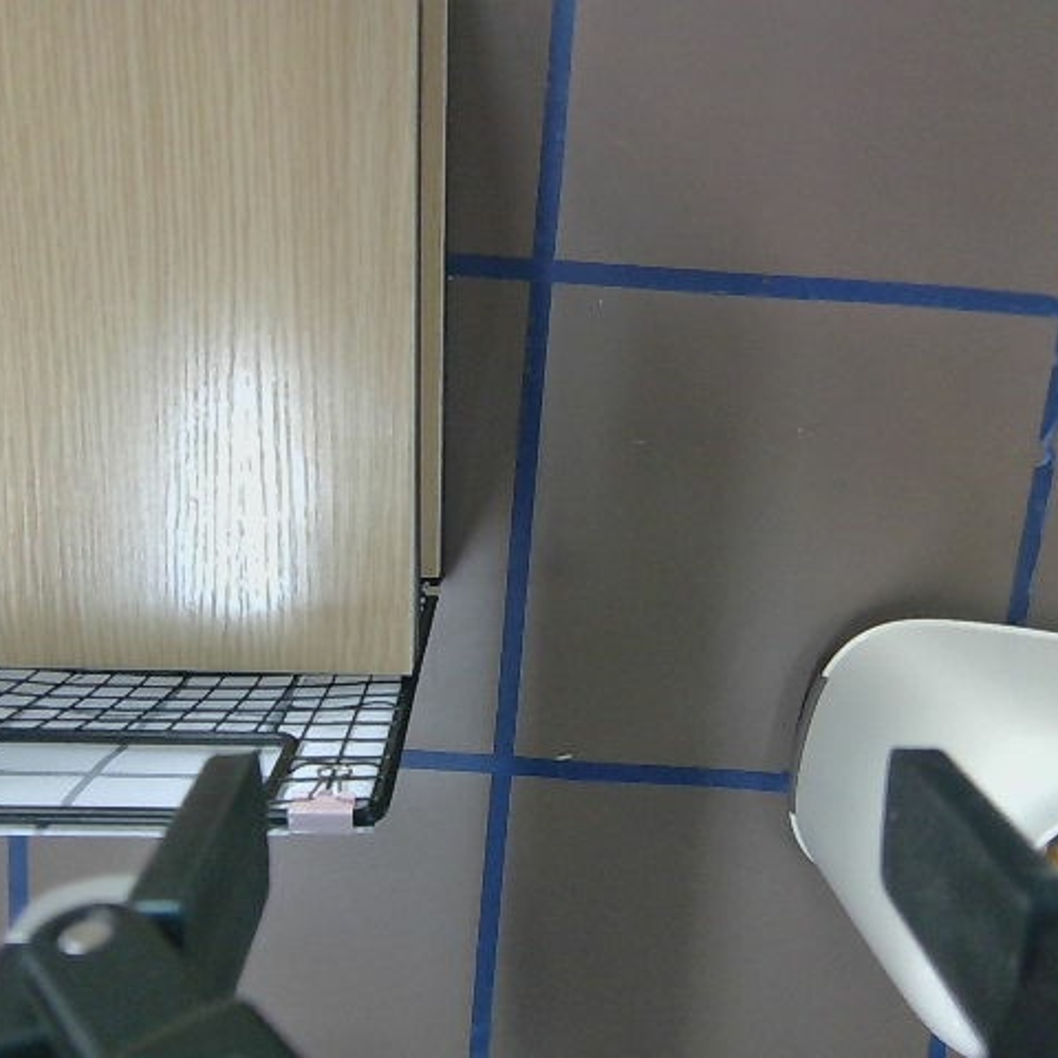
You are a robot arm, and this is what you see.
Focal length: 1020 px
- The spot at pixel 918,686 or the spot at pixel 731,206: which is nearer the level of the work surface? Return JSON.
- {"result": "spot at pixel 731,206"}
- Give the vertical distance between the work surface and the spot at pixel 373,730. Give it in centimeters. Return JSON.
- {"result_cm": 10.9}
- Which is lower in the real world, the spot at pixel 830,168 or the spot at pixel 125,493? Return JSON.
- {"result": "spot at pixel 830,168"}
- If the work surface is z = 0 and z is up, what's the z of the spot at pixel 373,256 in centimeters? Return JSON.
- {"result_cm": 6.6}
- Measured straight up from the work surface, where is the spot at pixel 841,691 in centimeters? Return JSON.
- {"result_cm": 2.3}
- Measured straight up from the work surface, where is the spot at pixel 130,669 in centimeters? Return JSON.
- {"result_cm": 6.7}
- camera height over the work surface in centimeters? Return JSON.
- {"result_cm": 47.6}
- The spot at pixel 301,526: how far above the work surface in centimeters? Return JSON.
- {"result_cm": 6.8}
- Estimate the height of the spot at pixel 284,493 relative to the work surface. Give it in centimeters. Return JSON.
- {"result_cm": 6.9}
